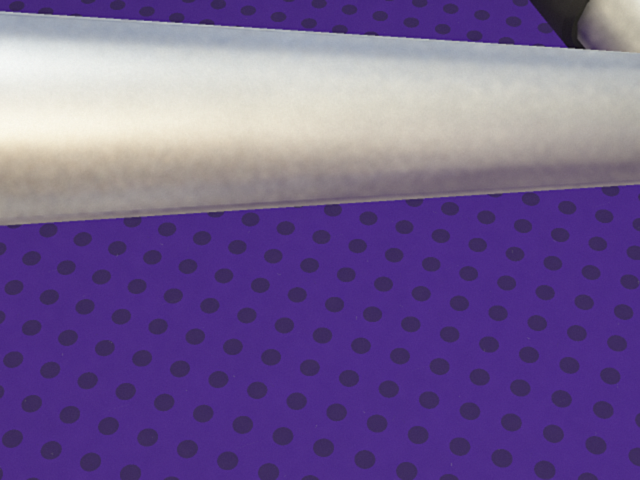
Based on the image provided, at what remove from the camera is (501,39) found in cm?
192.7

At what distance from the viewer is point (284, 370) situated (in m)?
1.538

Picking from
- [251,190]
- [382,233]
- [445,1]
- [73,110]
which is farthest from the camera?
[445,1]

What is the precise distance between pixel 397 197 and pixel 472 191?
3.2cm

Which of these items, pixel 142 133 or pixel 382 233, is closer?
pixel 142 133

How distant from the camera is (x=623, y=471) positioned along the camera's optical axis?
1.446m

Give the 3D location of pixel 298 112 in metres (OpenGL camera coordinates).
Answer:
(-0.005, 0.032, -0.307)

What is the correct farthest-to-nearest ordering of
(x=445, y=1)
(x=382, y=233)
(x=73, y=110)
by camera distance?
(x=445, y=1)
(x=382, y=233)
(x=73, y=110)

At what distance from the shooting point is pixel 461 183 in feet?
1.200

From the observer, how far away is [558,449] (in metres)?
1.465

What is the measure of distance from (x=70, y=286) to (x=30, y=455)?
254mm

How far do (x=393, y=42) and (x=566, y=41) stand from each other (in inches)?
8.15

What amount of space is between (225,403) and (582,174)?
1.143 metres

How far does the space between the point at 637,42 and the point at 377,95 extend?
0.208 m

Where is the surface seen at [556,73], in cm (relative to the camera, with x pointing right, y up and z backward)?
(7.4, 5.2, -38.5)

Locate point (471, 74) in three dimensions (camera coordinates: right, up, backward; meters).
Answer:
(0.044, 0.048, -0.356)

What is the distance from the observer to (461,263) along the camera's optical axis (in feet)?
5.395

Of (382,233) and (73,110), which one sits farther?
(382,233)

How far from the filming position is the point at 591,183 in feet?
1.378

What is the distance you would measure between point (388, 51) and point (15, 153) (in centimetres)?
12.3

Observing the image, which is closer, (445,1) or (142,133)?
(142,133)

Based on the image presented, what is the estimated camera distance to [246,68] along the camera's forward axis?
0.980ft

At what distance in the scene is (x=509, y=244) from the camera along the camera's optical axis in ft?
5.462
